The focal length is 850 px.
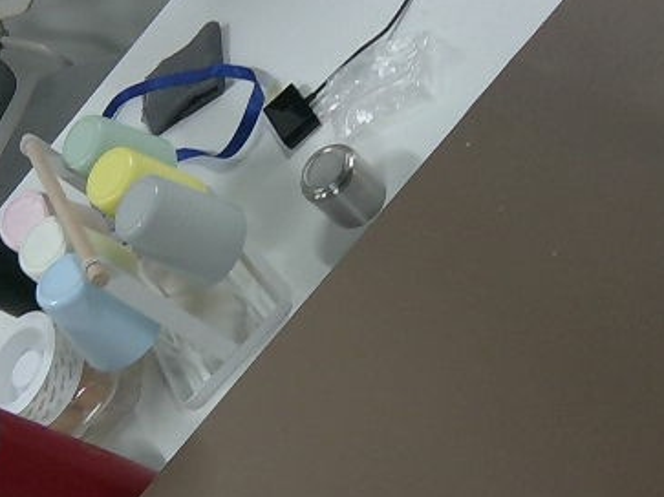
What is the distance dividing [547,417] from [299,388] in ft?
0.553

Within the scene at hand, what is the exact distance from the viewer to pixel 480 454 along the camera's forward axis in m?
0.444

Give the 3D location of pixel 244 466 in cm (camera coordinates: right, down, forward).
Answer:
(-5.6, 13.9, 53.4)

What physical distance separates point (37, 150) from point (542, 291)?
1.756ft

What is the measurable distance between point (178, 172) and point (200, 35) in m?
0.348

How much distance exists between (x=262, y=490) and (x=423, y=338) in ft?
0.447

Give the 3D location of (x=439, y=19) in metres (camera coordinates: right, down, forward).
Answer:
(0.099, -0.211, 0.795)

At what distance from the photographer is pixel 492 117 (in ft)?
1.820

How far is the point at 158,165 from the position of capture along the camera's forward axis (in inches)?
28.19

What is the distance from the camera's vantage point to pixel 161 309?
66.6 cm

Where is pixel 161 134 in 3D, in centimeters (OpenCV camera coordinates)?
(-19.9, -13.4, 99.5)

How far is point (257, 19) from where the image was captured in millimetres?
986

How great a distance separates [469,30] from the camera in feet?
2.510

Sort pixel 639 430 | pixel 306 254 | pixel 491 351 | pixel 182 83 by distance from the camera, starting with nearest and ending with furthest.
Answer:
pixel 639 430, pixel 491 351, pixel 306 254, pixel 182 83

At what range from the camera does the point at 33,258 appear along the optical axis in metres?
0.696

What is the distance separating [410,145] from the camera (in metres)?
0.736

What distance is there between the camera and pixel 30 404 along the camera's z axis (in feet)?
2.348

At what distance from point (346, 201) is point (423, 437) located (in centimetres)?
27.9

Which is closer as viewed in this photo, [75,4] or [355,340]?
[355,340]

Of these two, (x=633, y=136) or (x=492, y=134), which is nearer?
(x=633, y=136)

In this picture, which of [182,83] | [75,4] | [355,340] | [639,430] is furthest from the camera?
[75,4]

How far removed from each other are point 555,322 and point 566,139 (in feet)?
0.392

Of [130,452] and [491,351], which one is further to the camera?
[130,452]
